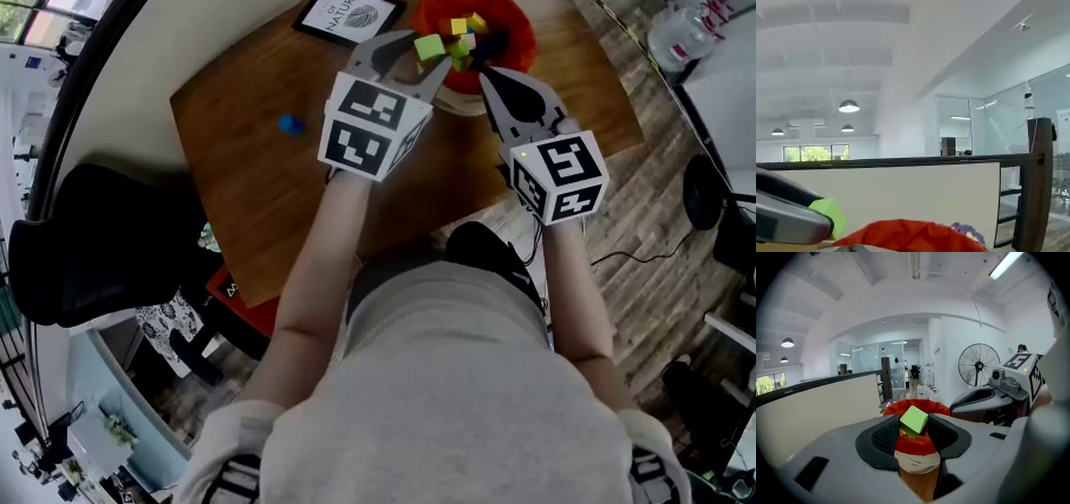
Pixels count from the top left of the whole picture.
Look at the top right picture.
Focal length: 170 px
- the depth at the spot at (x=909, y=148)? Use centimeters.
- 416.9 cm
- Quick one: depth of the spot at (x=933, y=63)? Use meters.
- 2.717 m
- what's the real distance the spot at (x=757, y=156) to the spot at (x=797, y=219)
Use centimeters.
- 672.3 cm
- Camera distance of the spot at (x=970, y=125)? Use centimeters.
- 420.2 cm
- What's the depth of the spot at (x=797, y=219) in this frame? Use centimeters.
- 8.7 cm
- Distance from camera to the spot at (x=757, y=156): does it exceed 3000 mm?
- Yep
